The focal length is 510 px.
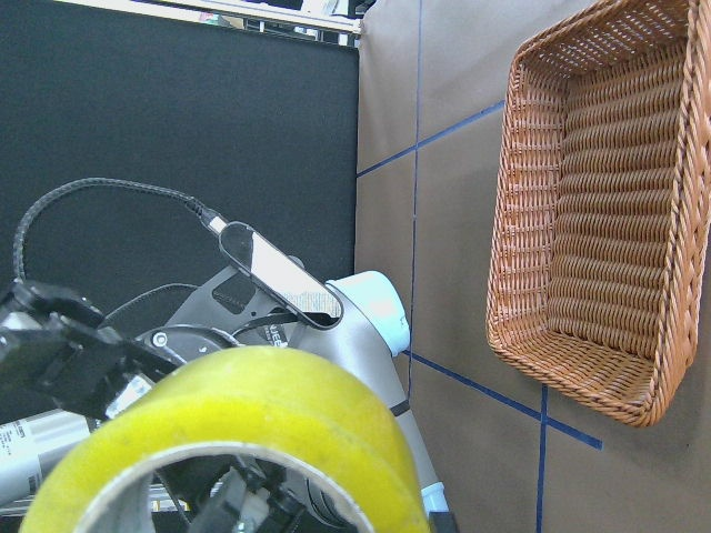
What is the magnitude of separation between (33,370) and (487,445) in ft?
2.026

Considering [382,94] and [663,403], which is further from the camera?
[382,94]

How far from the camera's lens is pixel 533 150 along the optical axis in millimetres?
575

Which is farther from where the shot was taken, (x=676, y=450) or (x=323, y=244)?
(x=323, y=244)

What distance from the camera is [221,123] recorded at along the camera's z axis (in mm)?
1282

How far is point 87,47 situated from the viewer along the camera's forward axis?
1.187 m

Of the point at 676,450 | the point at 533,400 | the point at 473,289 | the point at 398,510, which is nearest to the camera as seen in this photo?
the point at 398,510

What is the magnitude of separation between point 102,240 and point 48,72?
39.7 cm

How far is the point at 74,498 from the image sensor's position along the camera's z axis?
0.115 meters

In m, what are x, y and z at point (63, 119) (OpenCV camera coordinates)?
(-0.673, -0.334, 1.177)

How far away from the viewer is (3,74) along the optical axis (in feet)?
3.734

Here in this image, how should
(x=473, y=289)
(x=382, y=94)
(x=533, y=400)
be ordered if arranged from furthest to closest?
(x=382, y=94)
(x=473, y=289)
(x=533, y=400)

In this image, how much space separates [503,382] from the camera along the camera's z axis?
0.687 metres

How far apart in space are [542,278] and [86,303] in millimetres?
471

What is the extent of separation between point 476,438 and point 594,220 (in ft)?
1.249

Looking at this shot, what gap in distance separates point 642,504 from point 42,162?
4.206ft

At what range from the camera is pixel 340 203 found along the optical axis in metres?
1.375

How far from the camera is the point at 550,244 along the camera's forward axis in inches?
22.96

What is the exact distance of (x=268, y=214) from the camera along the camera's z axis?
132.3cm

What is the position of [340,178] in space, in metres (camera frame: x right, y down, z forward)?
(-0.044, -0.232, 1.373)

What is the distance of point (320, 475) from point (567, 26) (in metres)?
0.500

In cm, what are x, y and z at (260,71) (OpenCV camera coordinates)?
(-24.5, -49.1, 130.5)

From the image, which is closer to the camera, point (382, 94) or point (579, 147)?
point (579, 147)
